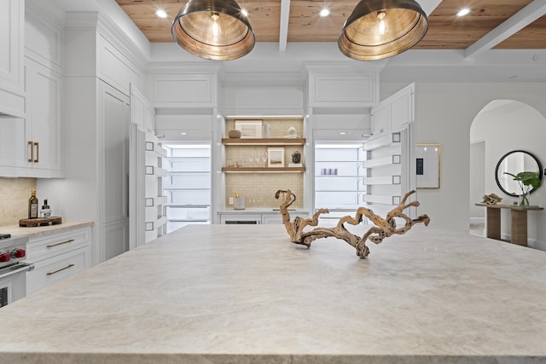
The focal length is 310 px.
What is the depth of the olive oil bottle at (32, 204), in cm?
243.6
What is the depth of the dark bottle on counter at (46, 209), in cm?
245.7
